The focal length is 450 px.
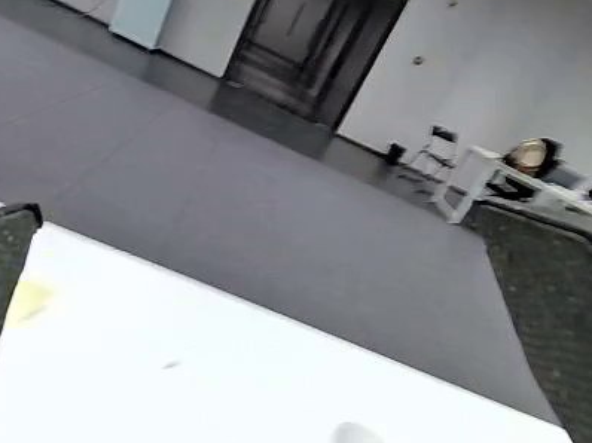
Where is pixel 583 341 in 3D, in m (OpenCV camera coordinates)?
(0.042, 0.017, 0.068)

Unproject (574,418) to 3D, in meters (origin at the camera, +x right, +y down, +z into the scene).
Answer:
(0.043, 0.030, 0.072)

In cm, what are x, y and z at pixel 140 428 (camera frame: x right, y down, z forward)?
(-10.7, 14.2, 31.5)

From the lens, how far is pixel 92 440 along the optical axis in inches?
11.49

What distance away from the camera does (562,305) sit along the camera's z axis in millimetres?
72

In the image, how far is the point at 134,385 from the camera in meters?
0.340

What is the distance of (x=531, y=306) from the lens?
0.263 feet

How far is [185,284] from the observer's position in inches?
18.46

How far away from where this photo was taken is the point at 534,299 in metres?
0.079

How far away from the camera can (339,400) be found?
431 mm

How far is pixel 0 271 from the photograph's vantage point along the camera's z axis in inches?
3.27

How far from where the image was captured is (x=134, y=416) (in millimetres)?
319
